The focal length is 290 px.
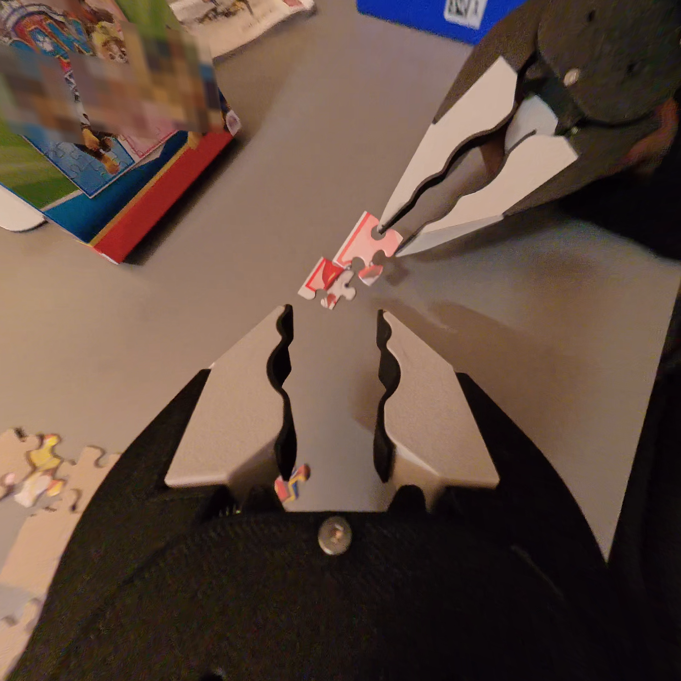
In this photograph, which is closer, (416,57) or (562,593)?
(562,593)

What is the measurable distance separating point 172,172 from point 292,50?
237 mm

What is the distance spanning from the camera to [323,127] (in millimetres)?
298

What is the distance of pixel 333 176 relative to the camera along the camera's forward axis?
0.277m

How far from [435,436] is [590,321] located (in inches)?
8.96

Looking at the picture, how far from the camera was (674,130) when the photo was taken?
17.2 centimetres

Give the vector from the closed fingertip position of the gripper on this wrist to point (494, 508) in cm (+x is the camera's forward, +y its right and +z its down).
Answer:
(-9.5, 3.1, 4.9)

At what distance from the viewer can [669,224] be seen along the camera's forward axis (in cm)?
21.3

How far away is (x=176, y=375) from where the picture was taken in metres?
0.220

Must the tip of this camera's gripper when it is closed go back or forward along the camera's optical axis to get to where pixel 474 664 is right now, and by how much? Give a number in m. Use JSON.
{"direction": "back", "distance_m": 0.115}

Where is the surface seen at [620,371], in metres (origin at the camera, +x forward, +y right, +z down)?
(0.207, 0.203, 0.023)

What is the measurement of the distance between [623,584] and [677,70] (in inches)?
11.37

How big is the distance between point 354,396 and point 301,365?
4.7 centimetres

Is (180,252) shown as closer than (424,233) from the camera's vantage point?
No

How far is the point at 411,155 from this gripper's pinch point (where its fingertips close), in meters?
0.223

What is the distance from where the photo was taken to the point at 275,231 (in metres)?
0.260

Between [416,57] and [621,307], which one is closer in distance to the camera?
[621,307]

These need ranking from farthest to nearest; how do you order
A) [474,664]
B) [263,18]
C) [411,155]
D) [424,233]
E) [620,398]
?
[263,18], [411,155], [620,398], [424,233], [474,664]

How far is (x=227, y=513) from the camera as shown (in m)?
0.061

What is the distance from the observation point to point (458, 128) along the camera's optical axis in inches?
6.29

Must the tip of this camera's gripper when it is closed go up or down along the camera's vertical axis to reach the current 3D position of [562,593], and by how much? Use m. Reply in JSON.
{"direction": "down", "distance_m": 0.055}

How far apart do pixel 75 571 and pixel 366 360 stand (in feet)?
0.601

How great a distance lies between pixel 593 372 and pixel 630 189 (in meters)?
0.139

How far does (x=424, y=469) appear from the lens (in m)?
0.065

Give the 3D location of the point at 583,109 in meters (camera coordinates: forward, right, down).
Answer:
(0.139, 0.118, -0.113)

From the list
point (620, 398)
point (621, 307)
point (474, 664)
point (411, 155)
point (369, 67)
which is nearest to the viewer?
point (474, 664)

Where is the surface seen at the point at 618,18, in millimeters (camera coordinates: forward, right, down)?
(128, 125, -144)
